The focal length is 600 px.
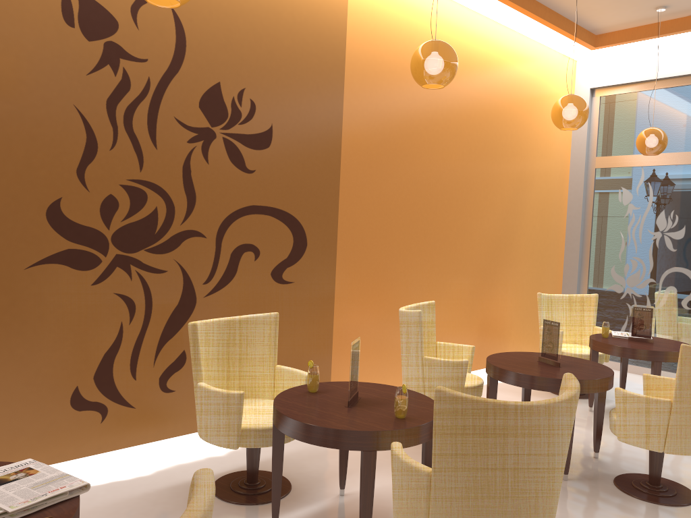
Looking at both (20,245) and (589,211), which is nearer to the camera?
(20,245)

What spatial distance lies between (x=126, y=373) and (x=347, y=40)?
313 centimetres

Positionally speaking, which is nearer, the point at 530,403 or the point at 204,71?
the point at 530,403

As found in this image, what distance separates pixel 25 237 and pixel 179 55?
1522mm

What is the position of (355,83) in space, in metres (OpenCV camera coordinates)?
(0.09, -1.48, 5.06)

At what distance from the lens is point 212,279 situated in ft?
13.9

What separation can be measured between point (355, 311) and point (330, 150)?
1407mm

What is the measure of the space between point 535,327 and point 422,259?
2404 mm

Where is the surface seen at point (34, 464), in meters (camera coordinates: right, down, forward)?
(-1.09, 0.72, 2.10)

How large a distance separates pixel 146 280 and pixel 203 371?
2.53 ft

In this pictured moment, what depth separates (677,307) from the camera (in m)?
6.89

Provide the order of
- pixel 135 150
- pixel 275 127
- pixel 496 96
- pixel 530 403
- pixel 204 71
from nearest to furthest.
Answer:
pixel 530 403 → pixel 135 150 → pixel 204 71 → pixel 275 127 → pixel 496 96

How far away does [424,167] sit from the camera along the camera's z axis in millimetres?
5747

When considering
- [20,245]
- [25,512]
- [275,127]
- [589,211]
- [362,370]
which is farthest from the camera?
[589,211]

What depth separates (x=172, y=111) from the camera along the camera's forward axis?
3.95 meters

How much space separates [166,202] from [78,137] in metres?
0.67

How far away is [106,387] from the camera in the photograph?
377 cm

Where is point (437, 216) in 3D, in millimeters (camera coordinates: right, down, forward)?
(914, -419, 5939)

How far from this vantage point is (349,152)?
5068 millimetres

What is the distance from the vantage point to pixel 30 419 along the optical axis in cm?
348

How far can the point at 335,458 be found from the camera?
13.6 feet

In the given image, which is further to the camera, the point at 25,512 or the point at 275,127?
the point at 275,127

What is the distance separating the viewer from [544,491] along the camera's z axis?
2274 millimetres
